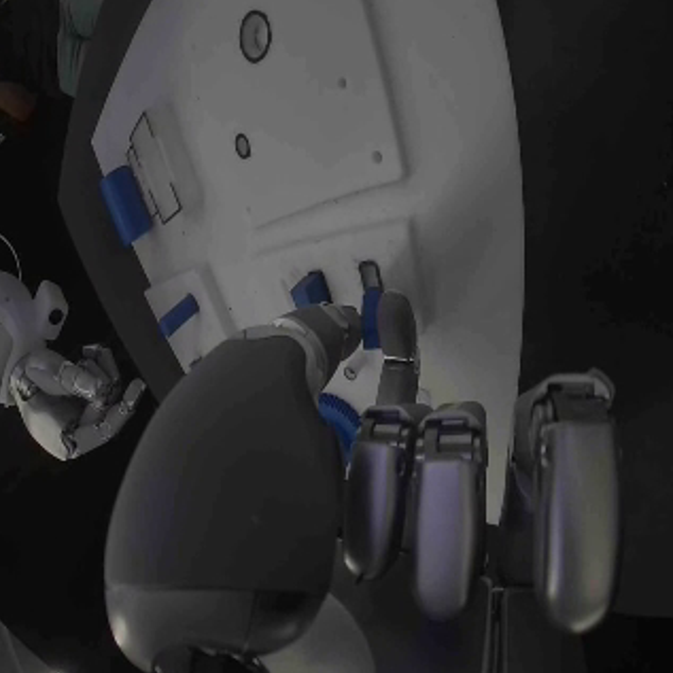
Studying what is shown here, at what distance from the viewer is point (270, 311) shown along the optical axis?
21.1cm

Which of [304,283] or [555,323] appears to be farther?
[304,283]

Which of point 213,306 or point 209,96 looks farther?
point 213,306

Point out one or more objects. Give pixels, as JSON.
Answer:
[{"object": "pegs", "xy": [370, 313]}]

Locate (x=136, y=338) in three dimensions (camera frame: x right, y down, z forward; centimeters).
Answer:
(-38.3, -0.6, 47.9)

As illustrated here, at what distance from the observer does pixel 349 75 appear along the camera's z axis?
4.31 inches

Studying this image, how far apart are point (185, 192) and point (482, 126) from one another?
0.630ft

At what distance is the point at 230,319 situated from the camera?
0.256m

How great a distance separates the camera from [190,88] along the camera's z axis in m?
0.159

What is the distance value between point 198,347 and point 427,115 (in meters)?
0.276

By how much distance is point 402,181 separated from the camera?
0.424ft

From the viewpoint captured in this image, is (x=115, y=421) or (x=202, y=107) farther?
(x=115, y=421)

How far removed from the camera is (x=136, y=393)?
0.862 ft

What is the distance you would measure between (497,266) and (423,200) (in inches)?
1.68

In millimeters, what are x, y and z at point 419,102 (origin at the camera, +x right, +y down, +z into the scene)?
(35, -82, 108)

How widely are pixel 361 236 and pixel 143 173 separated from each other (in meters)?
0.202

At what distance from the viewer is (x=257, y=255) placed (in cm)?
19.2

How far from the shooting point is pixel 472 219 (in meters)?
0.120
